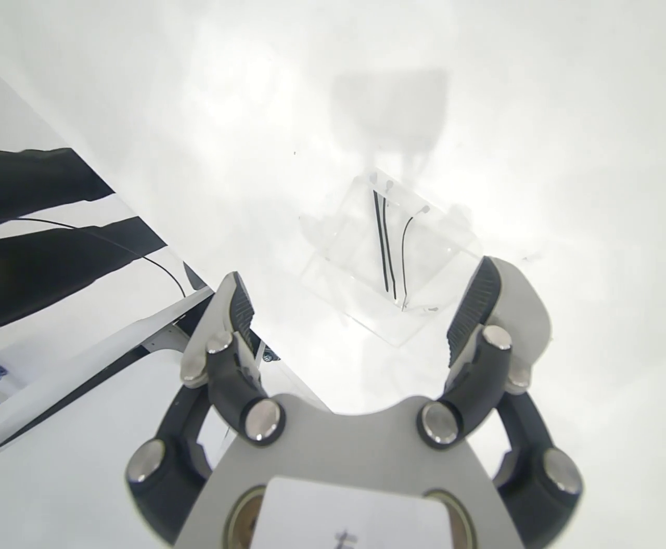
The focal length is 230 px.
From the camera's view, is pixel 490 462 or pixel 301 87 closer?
pixel 301 87

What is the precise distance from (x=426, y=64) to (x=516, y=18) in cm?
4.2

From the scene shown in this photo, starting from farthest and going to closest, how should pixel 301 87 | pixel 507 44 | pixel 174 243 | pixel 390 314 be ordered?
pixel 174 243 → pixel 390 314 → pixel 301 87 → pixel 507 44

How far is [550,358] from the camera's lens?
0.187 meters

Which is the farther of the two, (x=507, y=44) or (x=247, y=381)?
(x=507, y=44)

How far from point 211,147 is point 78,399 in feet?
0.911

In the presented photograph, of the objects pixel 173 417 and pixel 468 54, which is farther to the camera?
pixel 468 54

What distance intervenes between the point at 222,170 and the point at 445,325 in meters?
0.232

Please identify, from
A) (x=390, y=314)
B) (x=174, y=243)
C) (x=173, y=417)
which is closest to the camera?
(x=173, y=417)

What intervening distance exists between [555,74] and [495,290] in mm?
118

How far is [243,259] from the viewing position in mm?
235

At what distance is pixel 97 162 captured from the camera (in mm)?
226

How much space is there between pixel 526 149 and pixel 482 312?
0.107m

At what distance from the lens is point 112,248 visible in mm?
639

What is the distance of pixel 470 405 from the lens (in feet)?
0.201

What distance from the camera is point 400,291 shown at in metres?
0.199

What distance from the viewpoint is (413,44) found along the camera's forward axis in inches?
4.92

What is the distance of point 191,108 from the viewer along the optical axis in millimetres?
176

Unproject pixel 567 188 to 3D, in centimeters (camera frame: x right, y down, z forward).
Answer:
(12.4, -3.9, 13.4)

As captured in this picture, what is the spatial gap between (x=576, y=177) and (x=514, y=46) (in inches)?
3.01

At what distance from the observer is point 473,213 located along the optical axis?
0.506 feet

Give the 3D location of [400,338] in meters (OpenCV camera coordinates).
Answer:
(0.046, 0.079, 0.223)

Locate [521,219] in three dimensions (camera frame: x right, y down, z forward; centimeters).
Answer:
(10.8, -2.4, 14.8)
